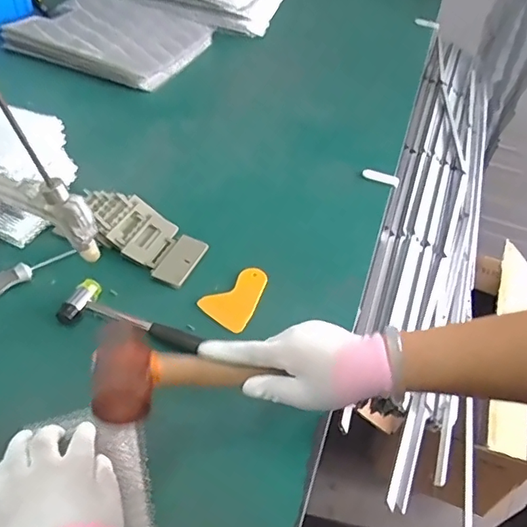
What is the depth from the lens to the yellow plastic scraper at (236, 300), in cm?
67.0
